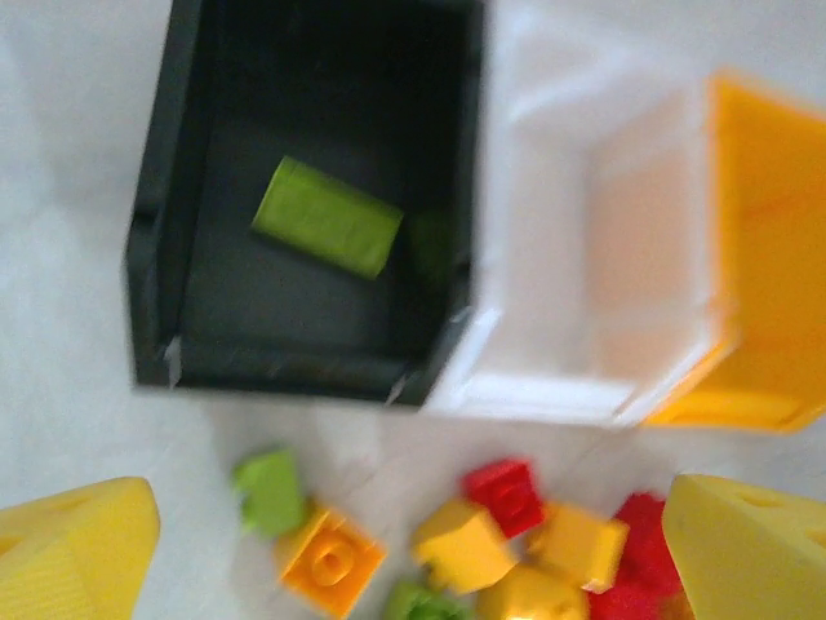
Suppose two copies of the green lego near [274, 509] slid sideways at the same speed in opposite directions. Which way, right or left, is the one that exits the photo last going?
right
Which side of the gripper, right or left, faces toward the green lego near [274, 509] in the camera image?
left
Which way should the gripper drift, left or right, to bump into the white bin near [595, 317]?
right
